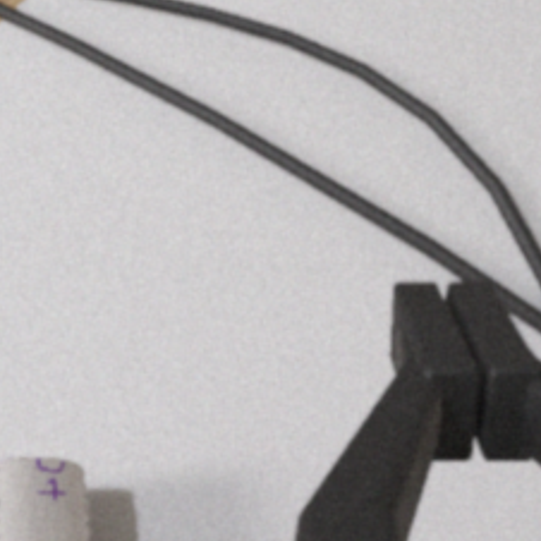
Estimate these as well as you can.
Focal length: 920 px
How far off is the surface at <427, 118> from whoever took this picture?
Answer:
22.3 centimeters
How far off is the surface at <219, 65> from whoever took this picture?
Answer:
23.8 centimeters
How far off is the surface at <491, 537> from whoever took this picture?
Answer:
18.2 centimeters
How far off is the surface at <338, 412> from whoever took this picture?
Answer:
19.4 centimeters
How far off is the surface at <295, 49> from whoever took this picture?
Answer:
23.6 centimeters
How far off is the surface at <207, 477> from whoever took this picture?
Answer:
19.0 centimeters
